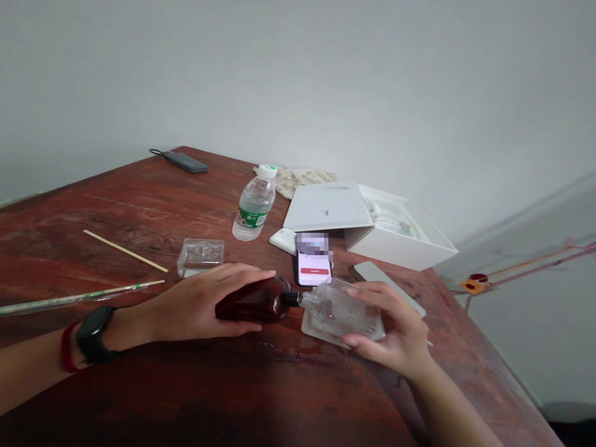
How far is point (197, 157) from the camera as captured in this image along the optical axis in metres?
0.732

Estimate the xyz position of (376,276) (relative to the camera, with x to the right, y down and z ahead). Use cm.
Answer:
(17.4, 15.9, 45.5)

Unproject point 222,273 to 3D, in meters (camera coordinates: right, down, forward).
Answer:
(-0.096, 0.083, 0.238)

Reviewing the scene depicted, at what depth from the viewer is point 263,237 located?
46.9cm

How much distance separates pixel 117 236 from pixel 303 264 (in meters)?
0.365

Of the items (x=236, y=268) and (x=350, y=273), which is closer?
(x=236, y=268)

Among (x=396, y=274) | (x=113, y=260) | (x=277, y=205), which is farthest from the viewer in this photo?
(x=277, y=205)

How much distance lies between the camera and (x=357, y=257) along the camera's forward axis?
1.685 feet

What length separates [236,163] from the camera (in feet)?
2.586

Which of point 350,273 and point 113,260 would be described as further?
point 350,273

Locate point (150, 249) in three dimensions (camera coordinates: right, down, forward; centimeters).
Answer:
(-27.5, 6.4, 33.8)

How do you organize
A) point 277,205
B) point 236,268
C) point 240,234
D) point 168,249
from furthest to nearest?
point 277,205 > point 240,234 > point 168,249 > point 236,268

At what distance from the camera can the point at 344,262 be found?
485 mm

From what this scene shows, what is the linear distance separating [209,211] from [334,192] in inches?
14.96

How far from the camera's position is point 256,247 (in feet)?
1.427

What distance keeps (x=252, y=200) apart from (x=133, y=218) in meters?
0.273

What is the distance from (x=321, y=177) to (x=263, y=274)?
0.687 m

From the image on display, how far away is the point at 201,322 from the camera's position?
20.3cm

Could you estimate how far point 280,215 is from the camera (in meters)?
0.555

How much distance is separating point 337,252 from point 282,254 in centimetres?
15.1

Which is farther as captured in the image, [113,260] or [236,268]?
[113,260]

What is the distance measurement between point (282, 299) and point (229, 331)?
7.5 cm

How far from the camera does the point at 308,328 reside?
226mm
